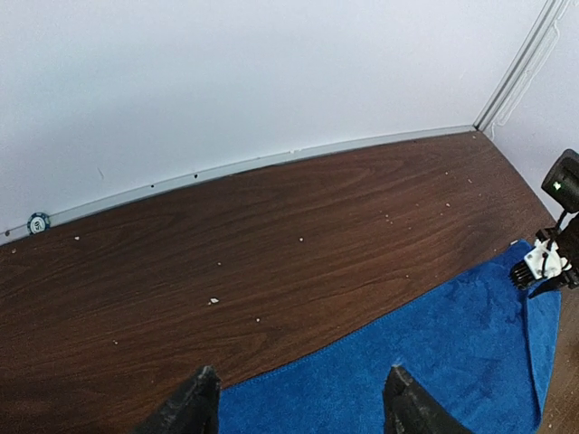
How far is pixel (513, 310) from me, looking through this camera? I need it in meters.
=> Its depth is about 0.391 m.
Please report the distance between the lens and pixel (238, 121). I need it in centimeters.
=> Approximately 40.8 cm.
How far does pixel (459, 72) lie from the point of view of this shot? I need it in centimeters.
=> The depth is 50.8 cm.
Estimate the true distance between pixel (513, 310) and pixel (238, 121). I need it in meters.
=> approx 0.515 m
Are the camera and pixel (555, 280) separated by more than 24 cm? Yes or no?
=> yes
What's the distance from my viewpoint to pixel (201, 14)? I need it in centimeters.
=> Around 25.9 cm.
